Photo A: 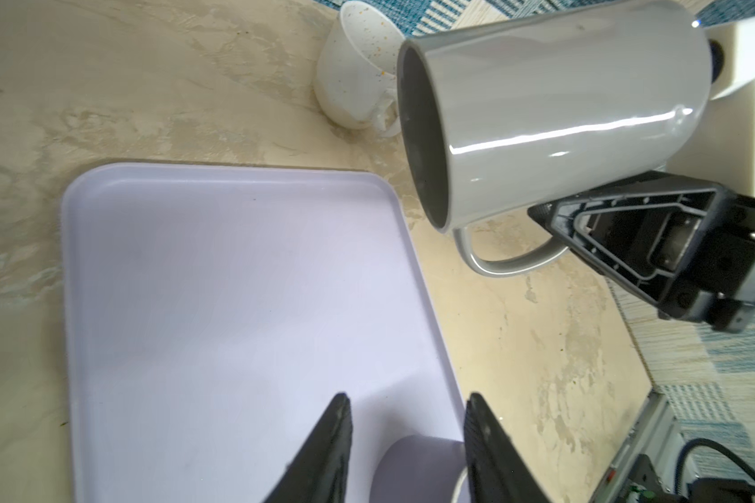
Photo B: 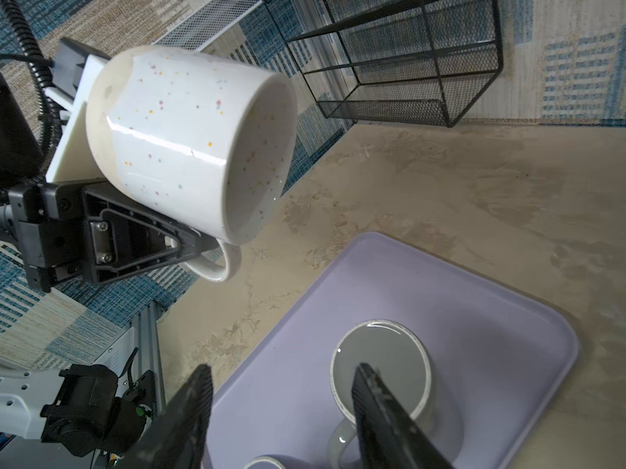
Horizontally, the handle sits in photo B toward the left.
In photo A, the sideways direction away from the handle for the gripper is left.
